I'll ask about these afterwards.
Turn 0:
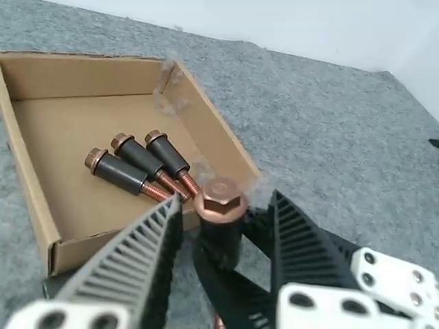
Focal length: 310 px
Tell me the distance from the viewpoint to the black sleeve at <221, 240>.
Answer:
13.0 cm.
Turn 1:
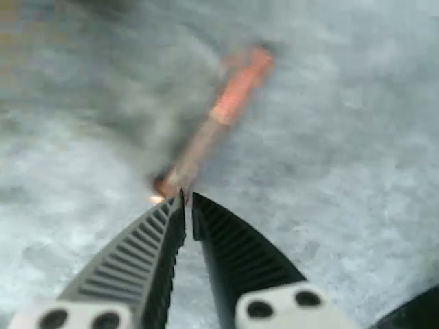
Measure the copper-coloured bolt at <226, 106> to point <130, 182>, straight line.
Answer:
5.4 cm.
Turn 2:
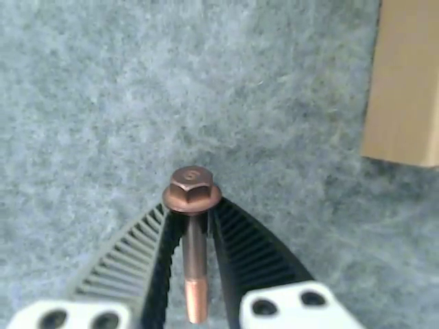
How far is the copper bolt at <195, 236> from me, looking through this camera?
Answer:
11.8 cm.
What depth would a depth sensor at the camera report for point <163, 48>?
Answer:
12.0 cm.
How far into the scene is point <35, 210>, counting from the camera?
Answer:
12.7 cm.
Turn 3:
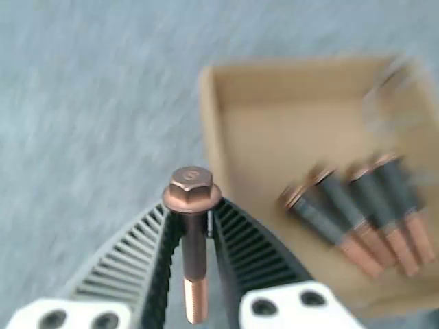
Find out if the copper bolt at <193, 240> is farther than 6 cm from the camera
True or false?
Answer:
True.
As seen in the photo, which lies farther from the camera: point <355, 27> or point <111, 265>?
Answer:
Point <355, 27>.
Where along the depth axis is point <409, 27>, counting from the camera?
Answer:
30.9 cm.
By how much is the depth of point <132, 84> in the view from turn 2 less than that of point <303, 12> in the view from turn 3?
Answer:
19.7 cm.
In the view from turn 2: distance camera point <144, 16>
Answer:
11.8 cm.
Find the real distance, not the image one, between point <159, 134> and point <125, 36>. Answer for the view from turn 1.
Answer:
3.8 cm.
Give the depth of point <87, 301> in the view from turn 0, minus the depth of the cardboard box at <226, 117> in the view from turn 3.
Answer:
-17.6 cm.
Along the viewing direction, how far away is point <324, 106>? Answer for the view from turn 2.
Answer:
12.6 cm.
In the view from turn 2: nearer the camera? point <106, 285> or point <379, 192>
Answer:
Point <106, 285>.
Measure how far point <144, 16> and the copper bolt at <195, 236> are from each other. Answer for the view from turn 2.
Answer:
8.6 cm.
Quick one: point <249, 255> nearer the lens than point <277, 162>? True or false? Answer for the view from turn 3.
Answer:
True.
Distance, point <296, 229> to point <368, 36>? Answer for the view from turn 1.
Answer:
9.0 cm.
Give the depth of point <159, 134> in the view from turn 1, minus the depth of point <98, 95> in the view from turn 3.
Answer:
-11.7 cm.
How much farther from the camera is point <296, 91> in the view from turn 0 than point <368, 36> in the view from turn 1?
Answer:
39.7 cm.
